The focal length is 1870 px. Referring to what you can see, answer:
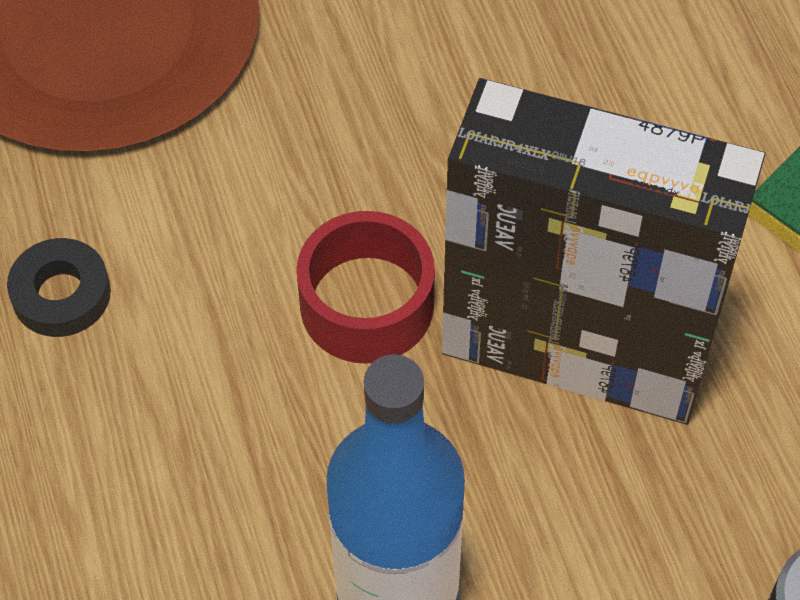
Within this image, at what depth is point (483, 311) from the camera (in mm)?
1208

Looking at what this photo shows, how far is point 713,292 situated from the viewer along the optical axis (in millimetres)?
1102

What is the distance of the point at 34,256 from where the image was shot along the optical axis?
1.295 m

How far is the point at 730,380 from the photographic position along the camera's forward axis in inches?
49.81

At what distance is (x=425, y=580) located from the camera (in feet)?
3.483

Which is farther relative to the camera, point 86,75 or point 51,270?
point 86,75

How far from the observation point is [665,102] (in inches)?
54.43

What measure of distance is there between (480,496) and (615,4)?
425mm

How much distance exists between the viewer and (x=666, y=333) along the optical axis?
115.8 centimetres

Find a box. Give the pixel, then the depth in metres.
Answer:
[590,247], 1.104 metres

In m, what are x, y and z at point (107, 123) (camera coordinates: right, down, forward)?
(-0.213, -0.128, 1.362)

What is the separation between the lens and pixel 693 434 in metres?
1.245

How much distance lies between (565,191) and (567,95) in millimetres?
337

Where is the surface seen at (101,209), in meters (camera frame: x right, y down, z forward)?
(-0.213, -0.065, 1.337)

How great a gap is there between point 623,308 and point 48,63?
19.90 inches

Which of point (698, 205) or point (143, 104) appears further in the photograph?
point (143, 104)

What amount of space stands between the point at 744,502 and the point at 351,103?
1.359 feet

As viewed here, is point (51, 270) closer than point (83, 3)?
Yes
